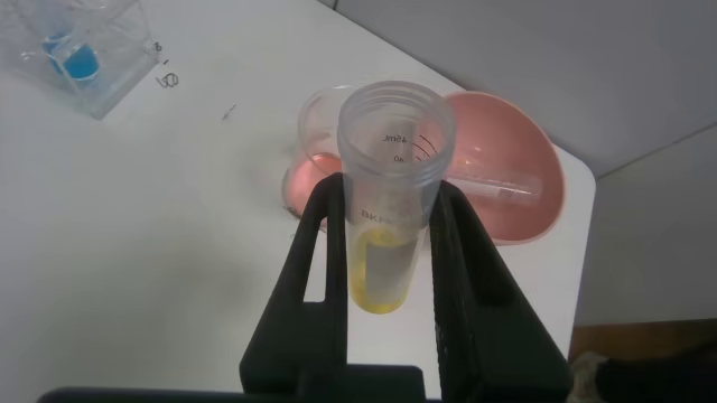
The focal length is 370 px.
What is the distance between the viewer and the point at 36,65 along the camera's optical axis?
12.24 inches

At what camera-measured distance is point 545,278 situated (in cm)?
38.1

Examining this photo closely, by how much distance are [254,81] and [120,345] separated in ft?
0.851

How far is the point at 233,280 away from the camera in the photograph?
0.295m

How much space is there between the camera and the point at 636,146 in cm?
41.6

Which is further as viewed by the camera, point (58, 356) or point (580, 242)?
point (580, 242)

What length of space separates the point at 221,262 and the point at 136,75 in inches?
7.48

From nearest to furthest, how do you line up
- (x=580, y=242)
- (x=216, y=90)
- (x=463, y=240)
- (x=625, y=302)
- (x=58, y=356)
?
(x=463, y=240), (x=58, y=356), (x=216, y=90), (x=580, y=242), (x=625, y=302)

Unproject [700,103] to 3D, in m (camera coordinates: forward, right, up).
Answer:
(0.351, 0.336, 0.099)

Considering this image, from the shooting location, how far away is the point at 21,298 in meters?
0.252

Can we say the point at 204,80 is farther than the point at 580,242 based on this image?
No

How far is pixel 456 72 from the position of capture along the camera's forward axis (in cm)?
43.3

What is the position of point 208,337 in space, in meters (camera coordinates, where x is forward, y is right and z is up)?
(0.275, -0.112, -0.100)

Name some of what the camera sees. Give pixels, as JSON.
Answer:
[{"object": "empty clear tube", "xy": [492, 187]}]

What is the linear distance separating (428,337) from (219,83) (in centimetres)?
31.1

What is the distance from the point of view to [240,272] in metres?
0.299

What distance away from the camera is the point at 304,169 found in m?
0.344

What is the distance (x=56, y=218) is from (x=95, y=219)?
1.03 inches
